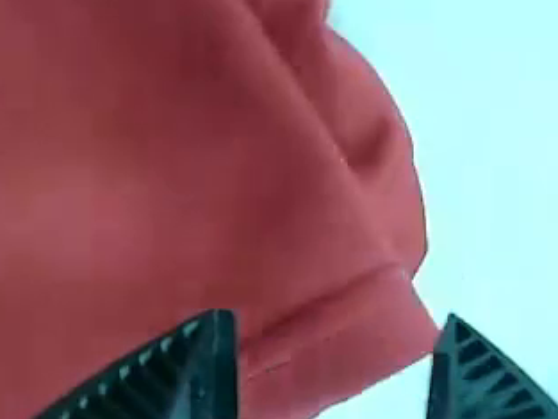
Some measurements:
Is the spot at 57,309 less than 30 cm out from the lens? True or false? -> true
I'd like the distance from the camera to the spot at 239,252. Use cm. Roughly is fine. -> 18 cm
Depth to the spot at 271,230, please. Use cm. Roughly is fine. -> 18 cm
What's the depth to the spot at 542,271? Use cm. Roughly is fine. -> 19 cm
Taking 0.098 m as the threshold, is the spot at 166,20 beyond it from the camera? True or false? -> true
